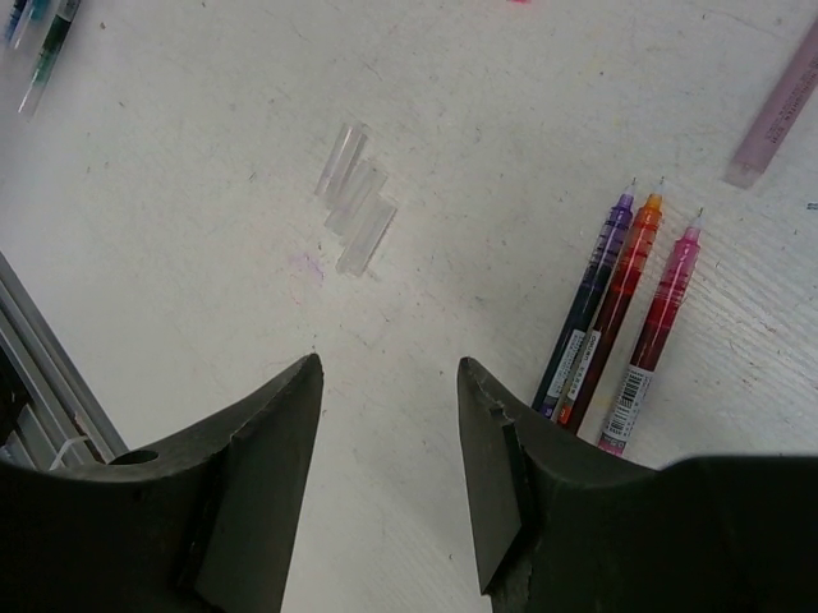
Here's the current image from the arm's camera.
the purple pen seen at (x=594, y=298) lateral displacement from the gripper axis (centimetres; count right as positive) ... +8.1
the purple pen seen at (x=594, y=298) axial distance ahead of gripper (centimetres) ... 5.2
